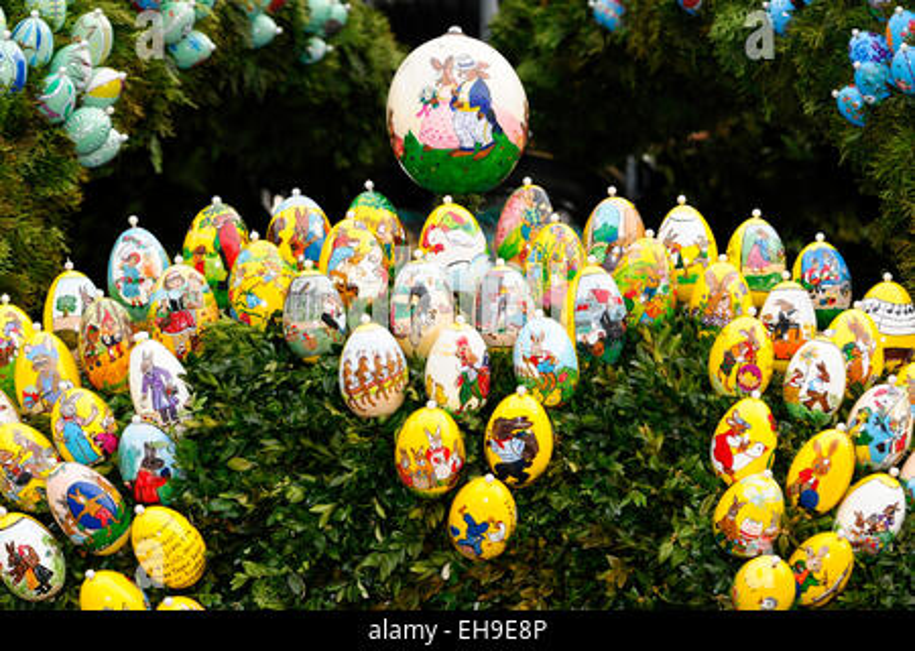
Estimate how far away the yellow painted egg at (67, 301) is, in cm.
328.5
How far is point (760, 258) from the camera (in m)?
3.369
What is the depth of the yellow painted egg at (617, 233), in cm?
342.8
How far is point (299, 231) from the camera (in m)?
3.430
